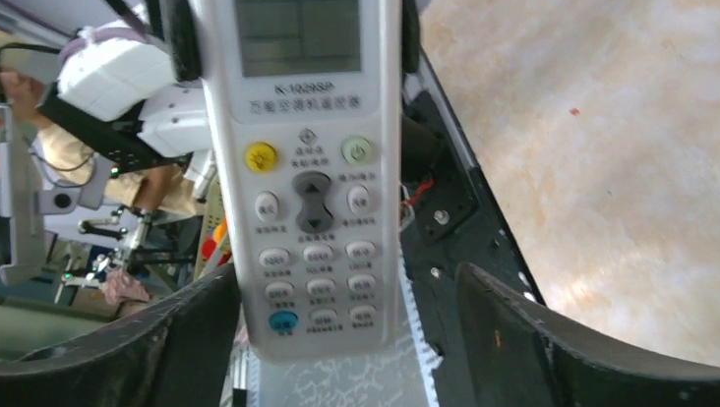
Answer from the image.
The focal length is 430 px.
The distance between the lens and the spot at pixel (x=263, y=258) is 4.7 inches.
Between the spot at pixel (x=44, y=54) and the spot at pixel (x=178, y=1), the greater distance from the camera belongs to the spot at pixel (x=44, y=54).
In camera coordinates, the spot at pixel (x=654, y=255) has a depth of 10.0 inches.
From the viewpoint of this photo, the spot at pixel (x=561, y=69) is 14.2 inches away.
